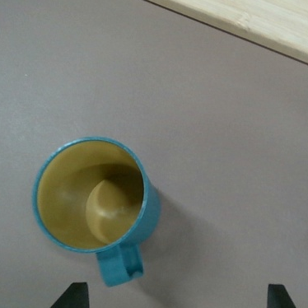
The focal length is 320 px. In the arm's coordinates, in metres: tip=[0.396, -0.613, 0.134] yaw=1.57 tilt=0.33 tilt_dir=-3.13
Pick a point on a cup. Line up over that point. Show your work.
Cup: at (92, 196)
Spot straight below the gripper: (188, 284)
Error right in the picture ≈ -0.094 m
Error up in the picture ≈ 0.085 m
Picture right, in the arm's axes = (cos(yaw), sin(yaw)) = (cos(1.57), sin(1.57)) = (0.001, 1.000)
Picture up, in the arm's axes = (-sin(yaw), cos(yaw)) = (-1.000, 0.001)
Move = error right × picture right + error up × picture up = -0.094 × (0.001, 1.000) + 0.085 × (-1.000, 0.001) = (-0.085, -0.094) m
Goal = tip + move = (0.396, -0.613) + (-0.085, -0.094) = (0.311, -0.707) m
Distance to move = √((-0.085)² + (-0.094)²) = 0.127 m
Lined up before the move (within 0.02 m)? 0.127 ≥ 0.02, so no
